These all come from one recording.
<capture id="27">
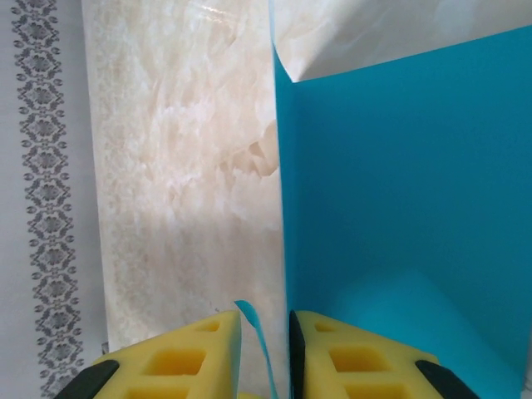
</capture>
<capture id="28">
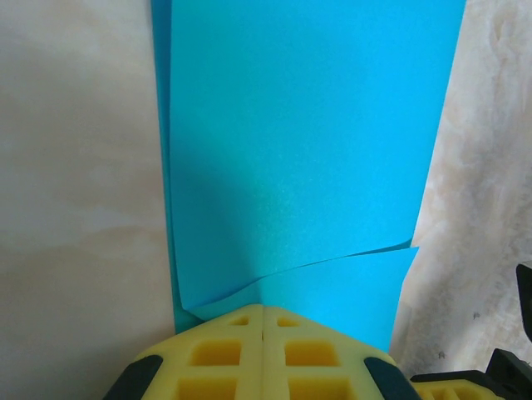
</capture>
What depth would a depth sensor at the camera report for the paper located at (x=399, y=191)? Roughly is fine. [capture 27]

Roughly 114 mm from the viewpoint.

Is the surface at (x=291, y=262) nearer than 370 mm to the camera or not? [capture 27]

Yes

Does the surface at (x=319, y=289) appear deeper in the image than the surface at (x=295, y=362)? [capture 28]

Yes

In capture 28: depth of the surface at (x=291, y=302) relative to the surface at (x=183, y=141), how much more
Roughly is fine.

It's 33 mm farther away.

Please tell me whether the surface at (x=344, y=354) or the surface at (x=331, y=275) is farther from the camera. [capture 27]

the surface at (x=331, y=275)

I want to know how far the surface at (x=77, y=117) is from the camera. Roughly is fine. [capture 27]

That's 628 mm.

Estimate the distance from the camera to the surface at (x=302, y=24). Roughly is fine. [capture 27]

It's 148 mm away.

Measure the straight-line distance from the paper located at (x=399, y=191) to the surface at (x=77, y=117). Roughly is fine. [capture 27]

That's roughly 678 mm.

